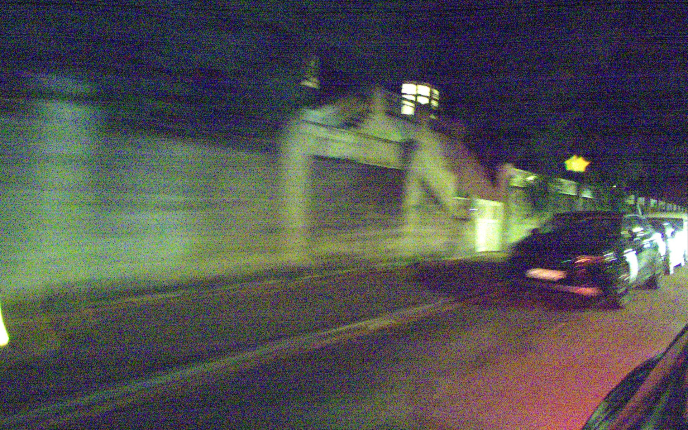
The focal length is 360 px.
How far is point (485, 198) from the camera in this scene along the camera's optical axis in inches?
520

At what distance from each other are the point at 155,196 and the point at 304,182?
270 cm

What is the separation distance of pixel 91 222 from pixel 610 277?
7.62 metres

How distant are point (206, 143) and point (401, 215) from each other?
498 cm

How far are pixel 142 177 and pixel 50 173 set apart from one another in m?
1.04

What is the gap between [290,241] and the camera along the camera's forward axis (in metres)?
6.78

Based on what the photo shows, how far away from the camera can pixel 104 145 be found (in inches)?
191

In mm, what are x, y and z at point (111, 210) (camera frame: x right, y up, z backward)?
(-3125, 10, -4871)

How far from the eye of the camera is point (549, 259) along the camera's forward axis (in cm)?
610

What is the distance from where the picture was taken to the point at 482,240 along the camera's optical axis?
1188cm

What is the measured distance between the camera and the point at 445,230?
33.3 feet

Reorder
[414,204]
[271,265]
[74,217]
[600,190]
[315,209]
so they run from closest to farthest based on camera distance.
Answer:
1. [74,217]
2. [271,265]
3. [315,209]
4. [414,204]
5. [600,190]

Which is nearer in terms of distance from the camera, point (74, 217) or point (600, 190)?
point (74, 217)

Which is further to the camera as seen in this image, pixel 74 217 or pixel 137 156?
pixel 137 156

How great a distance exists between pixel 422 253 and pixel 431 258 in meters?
0.42

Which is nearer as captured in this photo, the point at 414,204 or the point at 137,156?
the point at 137,156

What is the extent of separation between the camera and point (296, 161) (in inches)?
272

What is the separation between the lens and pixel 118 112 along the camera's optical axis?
16.1 feet

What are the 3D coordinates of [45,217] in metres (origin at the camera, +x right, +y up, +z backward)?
(-3.67, -0.08, -4.44)

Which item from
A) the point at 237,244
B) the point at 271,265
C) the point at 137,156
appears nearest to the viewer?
the point at 137,156

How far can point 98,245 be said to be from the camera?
15.7 feet

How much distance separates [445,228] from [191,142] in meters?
7.20

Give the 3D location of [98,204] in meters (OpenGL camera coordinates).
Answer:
(-3.24, 0.08, -4.79)
